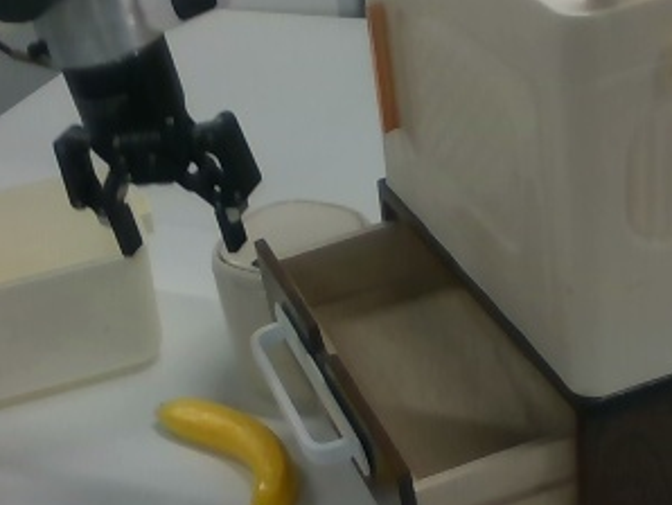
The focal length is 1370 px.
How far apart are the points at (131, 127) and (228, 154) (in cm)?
6.8
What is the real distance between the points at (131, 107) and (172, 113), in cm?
3.1
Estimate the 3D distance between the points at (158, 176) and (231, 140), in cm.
6.5
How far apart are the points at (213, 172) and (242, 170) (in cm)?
2.3
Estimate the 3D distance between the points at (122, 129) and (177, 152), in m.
0.04
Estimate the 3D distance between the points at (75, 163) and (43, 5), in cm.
18.9
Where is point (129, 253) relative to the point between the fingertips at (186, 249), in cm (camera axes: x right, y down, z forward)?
-4.4, 0.3, 1.0
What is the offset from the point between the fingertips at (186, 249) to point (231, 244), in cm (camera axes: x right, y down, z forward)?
3.6, -0.2, -3.3
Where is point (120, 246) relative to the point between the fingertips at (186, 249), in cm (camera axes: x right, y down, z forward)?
-5.0, -0.2, 0.7
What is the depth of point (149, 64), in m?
0.92
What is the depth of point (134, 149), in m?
0.97
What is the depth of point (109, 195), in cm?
99.7
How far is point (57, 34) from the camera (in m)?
0.90
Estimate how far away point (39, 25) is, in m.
0.90
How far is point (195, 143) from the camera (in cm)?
96.9
